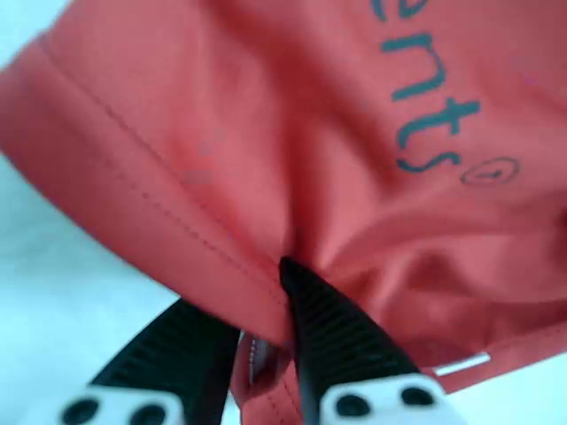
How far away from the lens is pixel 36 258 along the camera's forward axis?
10.8 centimetres

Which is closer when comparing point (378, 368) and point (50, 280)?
point (378, 368)

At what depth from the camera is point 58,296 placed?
0.11 metres

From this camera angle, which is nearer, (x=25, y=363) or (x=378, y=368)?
(x=378, y=368)

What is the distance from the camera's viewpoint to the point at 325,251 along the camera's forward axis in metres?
0.13

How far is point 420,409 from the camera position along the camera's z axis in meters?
0.07

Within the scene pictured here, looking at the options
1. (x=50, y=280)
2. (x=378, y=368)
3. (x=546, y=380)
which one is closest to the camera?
(x=378, y=368)

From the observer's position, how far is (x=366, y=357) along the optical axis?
0.283 feet

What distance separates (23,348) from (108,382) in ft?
0.21

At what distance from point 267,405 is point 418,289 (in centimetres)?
6.9

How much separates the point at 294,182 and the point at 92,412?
0.08 meters

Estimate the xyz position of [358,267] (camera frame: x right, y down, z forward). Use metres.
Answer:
(0.026, 0.019, 0.138)

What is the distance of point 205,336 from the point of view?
9.3 cm

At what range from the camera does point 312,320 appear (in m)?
0.10

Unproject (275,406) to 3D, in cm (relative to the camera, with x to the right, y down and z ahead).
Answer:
(-0.3, 7.1, 14.7)

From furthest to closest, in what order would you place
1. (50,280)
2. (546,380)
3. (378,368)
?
(546,380)
(50,280)
(378,368)

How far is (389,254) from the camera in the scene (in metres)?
0.14

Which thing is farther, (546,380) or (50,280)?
(546,380)

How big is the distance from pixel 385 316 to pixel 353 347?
0.06 meters

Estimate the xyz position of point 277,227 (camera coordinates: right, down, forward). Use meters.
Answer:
(-0.002, 0.005, 0.129)

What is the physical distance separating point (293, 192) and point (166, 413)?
0.07 m

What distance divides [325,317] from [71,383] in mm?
93

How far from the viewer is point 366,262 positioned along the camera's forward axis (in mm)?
137
